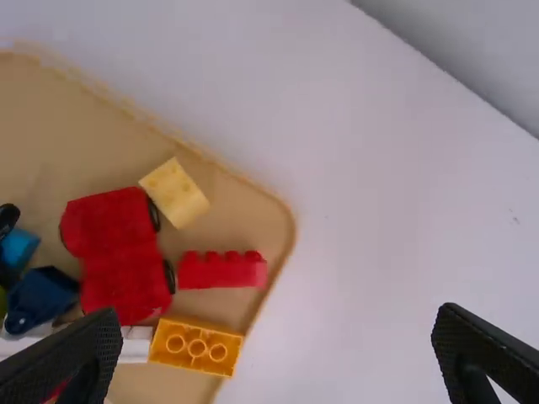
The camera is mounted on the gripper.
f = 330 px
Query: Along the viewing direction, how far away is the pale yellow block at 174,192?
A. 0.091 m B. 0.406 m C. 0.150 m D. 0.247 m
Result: D
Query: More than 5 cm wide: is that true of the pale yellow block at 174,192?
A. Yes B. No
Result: B
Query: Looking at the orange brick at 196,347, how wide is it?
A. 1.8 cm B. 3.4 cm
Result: B
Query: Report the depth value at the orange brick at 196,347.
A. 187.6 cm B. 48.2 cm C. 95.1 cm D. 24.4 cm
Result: D
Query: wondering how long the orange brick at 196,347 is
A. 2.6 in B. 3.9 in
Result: A
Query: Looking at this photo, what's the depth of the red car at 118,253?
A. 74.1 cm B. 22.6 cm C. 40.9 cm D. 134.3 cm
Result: B
